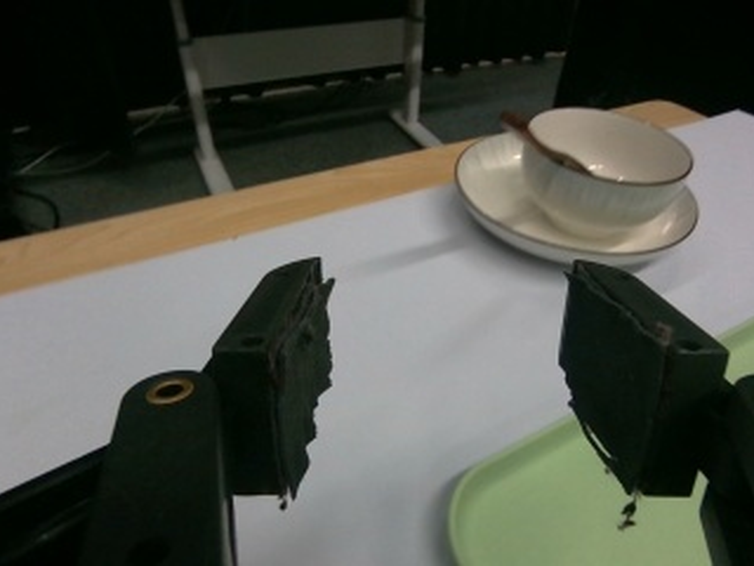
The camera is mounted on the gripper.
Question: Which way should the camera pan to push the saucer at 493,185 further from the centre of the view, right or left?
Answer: left

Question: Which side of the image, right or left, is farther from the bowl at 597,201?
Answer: left

